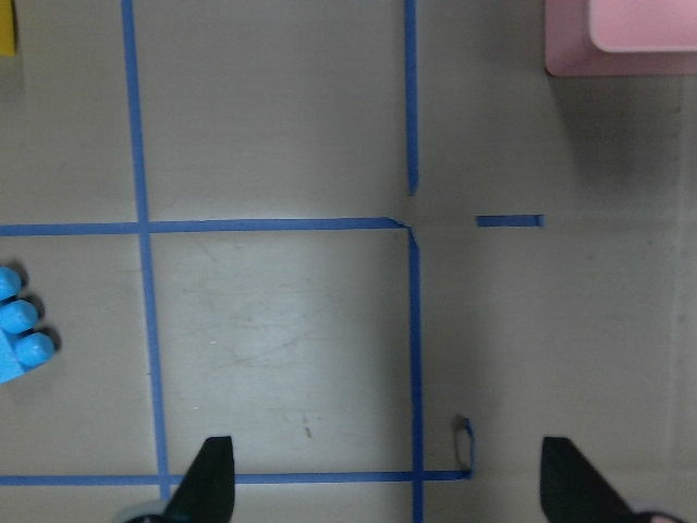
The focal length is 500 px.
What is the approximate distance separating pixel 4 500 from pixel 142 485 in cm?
13.4

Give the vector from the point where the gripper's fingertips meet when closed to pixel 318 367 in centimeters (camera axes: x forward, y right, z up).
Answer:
(30.7, -4.3, -3.9)

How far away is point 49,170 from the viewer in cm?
44.3

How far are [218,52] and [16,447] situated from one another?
0.41m

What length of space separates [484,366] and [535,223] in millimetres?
138

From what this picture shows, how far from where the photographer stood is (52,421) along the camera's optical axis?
47.1 cm

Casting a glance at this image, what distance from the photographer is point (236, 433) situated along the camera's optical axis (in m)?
0.47

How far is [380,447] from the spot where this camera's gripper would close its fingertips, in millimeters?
338

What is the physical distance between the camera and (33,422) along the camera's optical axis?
47.1 cm

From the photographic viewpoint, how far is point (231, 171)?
1.458ft

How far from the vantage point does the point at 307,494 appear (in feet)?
1.58

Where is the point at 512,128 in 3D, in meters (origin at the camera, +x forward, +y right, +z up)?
(0.441, 0.141, 0.118)

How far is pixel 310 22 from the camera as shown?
0.43m

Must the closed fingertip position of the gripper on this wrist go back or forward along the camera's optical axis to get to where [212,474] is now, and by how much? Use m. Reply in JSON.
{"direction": "back", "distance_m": 0.035}

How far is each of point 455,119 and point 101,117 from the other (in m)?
0.31

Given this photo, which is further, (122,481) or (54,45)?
(122,481)

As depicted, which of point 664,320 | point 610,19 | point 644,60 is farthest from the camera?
point 664,320

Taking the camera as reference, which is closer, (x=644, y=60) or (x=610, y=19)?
(x=644, y=60)

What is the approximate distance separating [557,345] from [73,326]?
0.44 meters

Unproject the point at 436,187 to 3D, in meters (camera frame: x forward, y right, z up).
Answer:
(0.447, 0.075, 0.067)

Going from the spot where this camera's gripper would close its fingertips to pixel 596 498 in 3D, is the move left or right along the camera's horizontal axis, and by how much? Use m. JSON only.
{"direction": "right", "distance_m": 0.043}

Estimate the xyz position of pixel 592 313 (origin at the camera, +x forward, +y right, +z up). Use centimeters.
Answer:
(46.2, 22.1, -4.5)

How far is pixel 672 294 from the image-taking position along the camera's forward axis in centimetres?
46.0

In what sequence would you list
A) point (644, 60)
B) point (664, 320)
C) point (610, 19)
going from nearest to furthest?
point (644, 60)
point (610, 19)
point (664, 320)

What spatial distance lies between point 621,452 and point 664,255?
190 millimetres

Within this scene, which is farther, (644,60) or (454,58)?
(454,58)

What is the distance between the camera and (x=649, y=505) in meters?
0.48
